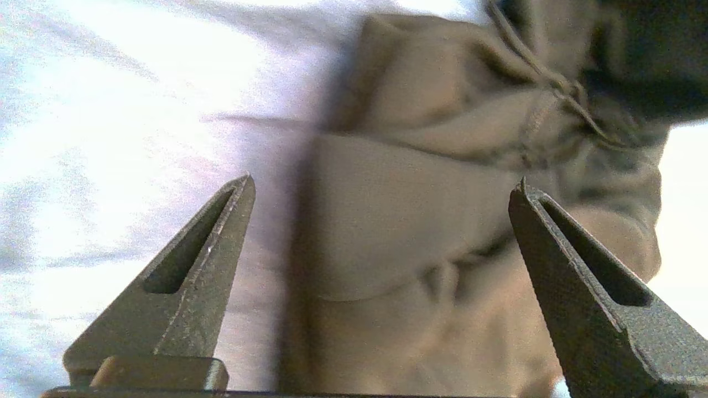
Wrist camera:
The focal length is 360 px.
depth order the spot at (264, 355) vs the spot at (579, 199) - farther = The spot at (579, 199).
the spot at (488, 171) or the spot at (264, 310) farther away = The spot at (488, 171).
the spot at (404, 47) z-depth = 17.2 centimeters.
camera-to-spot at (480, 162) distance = 24.0 centimeters.
